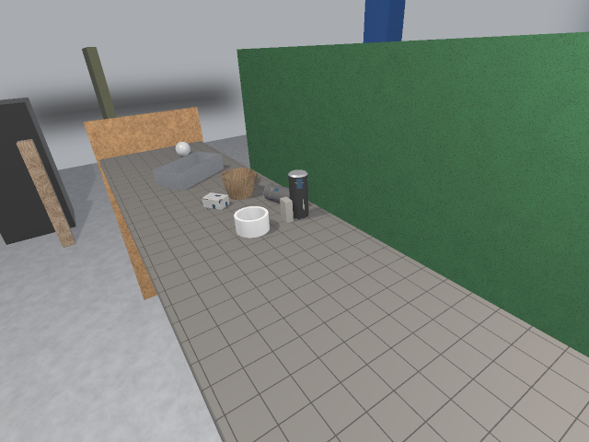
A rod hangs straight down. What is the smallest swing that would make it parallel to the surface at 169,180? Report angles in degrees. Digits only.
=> 0
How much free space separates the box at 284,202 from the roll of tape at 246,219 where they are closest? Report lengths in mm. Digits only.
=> 46
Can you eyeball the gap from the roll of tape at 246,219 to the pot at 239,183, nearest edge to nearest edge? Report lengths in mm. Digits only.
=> 152
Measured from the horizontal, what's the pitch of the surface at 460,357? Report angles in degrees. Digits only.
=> 0
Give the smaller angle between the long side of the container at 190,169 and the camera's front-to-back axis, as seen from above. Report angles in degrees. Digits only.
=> 25
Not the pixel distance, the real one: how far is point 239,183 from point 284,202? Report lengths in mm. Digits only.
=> 219
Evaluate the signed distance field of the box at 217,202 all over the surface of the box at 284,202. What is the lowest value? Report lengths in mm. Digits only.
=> 202
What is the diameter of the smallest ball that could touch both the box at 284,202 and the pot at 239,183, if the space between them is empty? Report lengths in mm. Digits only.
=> 183
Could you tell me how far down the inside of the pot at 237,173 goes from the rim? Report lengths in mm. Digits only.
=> 74
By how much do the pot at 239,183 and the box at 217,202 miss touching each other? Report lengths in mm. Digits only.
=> 27
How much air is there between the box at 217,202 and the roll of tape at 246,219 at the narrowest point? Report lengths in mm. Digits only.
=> 125
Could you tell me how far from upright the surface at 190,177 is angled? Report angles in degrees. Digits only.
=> 0
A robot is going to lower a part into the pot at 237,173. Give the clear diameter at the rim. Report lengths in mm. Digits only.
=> 104
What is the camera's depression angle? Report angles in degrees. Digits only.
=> 28
